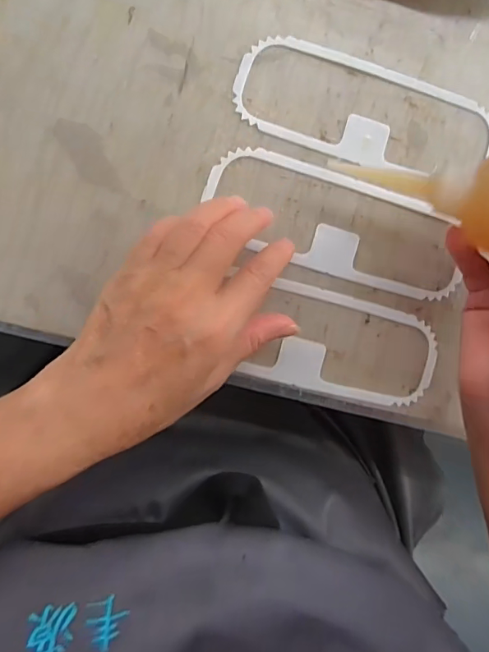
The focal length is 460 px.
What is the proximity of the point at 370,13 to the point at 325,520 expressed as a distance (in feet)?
1.12

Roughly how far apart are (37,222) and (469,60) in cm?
32.0

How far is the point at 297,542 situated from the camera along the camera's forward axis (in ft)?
0.90

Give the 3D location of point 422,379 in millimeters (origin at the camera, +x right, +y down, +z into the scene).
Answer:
(131, 36, 343)

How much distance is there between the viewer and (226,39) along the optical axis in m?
0.28

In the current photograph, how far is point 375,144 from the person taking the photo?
0.992ft

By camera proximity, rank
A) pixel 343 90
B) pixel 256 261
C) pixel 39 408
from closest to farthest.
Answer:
pixel 39 408
pixel 256 261
pixel 343 90

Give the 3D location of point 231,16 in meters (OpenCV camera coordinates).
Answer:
(-0.009, -0.206, 0.275)

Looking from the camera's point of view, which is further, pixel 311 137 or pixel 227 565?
pixel 311 137

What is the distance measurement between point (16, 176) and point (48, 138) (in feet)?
0.11

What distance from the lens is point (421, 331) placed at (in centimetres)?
33.5

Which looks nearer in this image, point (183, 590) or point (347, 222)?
point (183, 590)

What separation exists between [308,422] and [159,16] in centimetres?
35.0

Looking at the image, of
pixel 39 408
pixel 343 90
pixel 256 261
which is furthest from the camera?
pixel 343 90

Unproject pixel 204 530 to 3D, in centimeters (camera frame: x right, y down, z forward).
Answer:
(-1.9, 10.0, 26.2)

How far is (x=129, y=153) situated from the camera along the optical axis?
29.3 cm

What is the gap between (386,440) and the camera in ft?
1.54

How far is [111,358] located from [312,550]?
148mm

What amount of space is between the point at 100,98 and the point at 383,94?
0.19m

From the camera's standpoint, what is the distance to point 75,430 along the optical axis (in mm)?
240

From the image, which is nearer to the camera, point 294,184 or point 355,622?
point 355,622

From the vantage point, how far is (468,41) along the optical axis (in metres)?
0.29

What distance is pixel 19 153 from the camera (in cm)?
28.8
